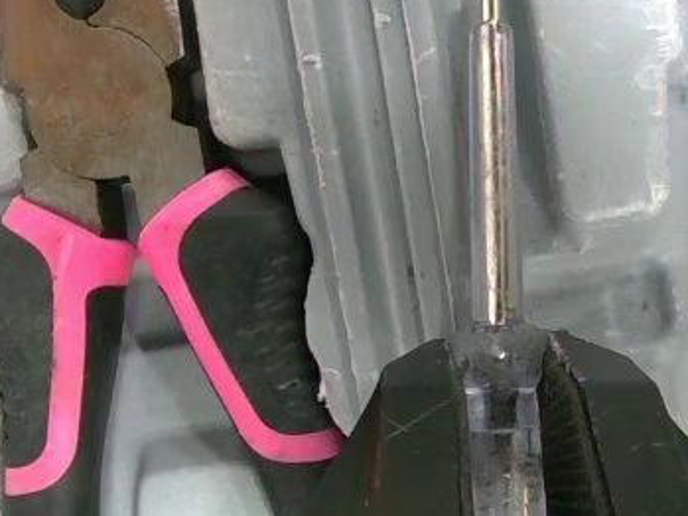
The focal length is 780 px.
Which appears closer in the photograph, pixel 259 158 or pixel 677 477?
pixel 677 477

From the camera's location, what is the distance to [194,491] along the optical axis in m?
0.118

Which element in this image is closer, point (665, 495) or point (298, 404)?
point (665, 495)

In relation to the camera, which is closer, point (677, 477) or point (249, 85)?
point (677, 477)

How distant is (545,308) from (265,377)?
0.042m

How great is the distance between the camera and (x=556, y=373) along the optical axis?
9.0 cm

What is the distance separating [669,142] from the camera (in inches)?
4.25

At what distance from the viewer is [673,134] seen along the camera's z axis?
108mm

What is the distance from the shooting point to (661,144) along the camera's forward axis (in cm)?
10.4

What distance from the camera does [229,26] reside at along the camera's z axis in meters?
0.113

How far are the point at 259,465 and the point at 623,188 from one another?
6.6 cm

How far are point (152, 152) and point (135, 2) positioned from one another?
0.021 metres

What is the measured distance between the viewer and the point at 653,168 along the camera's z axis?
0.105 metres

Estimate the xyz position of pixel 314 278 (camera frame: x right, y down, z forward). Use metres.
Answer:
(-0.004, 0.003, 0.112)

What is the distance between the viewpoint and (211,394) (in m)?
0.119

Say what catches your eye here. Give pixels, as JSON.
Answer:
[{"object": "clear-handled screwdriver", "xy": [483, 125]}]

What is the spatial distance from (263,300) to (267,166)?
2.0 centimetres

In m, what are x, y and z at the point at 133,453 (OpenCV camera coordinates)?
(-0.032, 0.030, 0.120)
